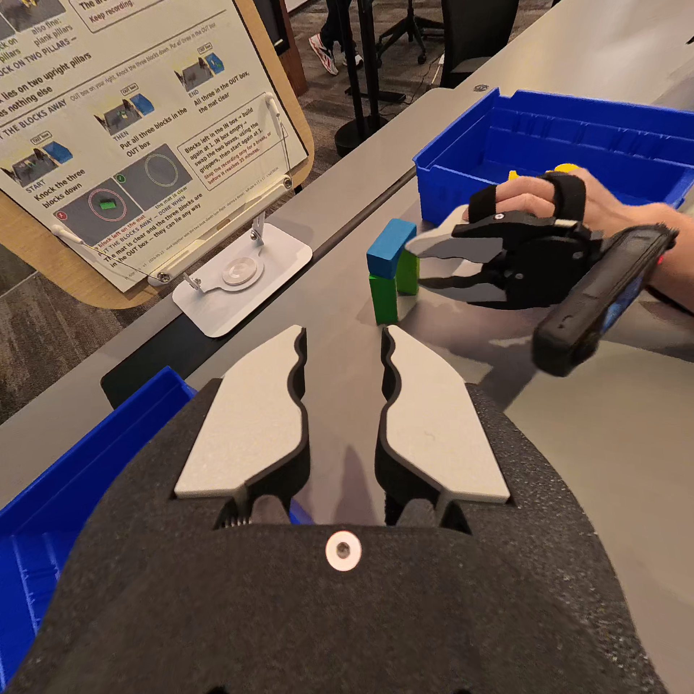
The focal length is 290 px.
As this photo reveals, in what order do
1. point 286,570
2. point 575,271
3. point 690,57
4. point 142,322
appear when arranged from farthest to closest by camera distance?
1. point 690,57
2. point 142,322
3. point 575,271
4. point 286,570

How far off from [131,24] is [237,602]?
16.96 inches

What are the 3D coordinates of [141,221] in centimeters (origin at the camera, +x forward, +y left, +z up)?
(30.8, 21.7, 13.3)

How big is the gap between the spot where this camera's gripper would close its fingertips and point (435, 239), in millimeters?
167

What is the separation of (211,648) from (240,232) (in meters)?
0.98

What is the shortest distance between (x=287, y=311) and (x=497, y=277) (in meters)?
0.29

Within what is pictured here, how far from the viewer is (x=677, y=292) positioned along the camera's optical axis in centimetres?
28.9

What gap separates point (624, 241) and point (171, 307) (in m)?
0.58

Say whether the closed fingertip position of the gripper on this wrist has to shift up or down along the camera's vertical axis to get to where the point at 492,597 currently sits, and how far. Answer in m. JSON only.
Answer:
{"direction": "down", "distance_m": 0.046}

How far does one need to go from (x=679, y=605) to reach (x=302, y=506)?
32.0 cm

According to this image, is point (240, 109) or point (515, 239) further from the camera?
point (240, 109)

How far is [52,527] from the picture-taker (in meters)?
0.30

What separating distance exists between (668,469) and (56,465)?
1.878 ft

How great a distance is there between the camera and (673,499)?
0.26 meters

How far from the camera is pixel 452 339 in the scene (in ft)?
1.23

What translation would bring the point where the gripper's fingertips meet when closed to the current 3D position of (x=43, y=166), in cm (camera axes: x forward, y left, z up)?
(11.3, 26.7, 15.2)

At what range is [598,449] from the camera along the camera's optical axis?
28.7 centimetres

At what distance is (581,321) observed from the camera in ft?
0.59

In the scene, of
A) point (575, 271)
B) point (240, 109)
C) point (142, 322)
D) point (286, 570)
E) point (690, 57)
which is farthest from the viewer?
point (690, 57)

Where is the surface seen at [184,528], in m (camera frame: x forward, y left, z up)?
(0.055, 0.031, -0.034)

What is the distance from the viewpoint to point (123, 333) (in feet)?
1.62

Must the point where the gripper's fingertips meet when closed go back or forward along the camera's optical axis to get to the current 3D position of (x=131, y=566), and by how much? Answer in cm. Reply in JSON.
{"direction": "back", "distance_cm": 9.4}

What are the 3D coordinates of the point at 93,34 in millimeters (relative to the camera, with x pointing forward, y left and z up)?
(250, 218, 269)

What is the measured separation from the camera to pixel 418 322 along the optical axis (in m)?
0.40

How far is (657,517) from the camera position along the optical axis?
0.25m

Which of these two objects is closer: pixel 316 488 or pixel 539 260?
pixel 539 260

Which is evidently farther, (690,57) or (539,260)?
(690,57)
